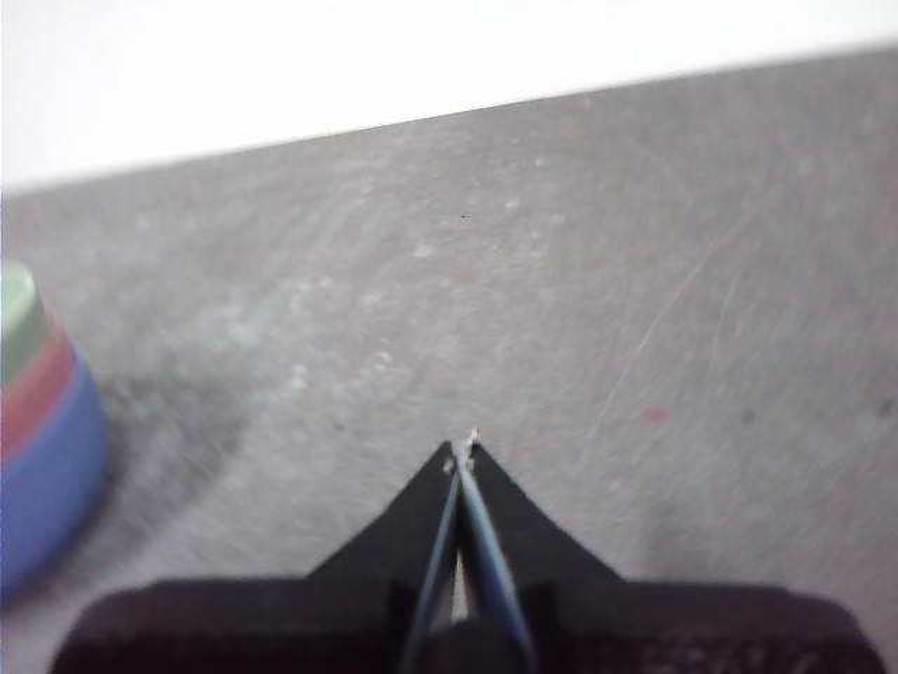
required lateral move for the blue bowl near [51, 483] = left
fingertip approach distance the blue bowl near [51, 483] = 10.8 cm
